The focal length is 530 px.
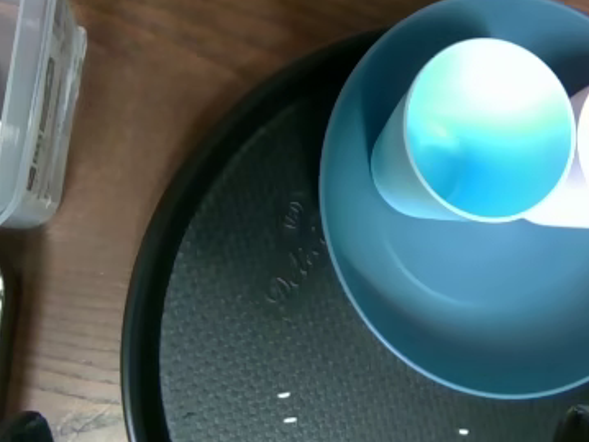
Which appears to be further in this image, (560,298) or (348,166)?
(560,298)

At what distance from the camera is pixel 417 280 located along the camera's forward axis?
29.3 centimetres

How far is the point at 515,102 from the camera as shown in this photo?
24.5 cm

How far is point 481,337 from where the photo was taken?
0.937 ft

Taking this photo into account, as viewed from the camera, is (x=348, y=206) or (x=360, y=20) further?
(x=360, y=20)

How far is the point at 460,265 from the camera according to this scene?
30.0 cm

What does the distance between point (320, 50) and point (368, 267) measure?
11.6 cm

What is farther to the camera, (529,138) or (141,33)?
(141,33)

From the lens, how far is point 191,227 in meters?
0.280

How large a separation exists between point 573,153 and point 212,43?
190 mm

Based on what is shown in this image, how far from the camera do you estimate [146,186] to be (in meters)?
0.283

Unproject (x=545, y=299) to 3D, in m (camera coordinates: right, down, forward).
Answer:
(0.144, 0.045, 0.300)

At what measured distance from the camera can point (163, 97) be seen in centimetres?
28.9

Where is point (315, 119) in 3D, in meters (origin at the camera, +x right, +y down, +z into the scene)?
(0.012, -0.056, 0.297)

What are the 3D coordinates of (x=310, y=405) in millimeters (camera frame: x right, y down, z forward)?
(9, 99, 281)

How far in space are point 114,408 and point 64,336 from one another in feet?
0.146

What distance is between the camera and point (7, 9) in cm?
28.0

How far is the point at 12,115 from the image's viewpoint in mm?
191

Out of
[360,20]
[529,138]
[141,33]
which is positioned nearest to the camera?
[529,138]

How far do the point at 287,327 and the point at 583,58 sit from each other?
0.708 ft

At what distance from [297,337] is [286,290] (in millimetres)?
26

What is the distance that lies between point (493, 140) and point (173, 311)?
0.182 meters

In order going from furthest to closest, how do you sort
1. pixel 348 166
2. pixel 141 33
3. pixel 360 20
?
pixel 360 20
pixel 141 33
pixel 348 166
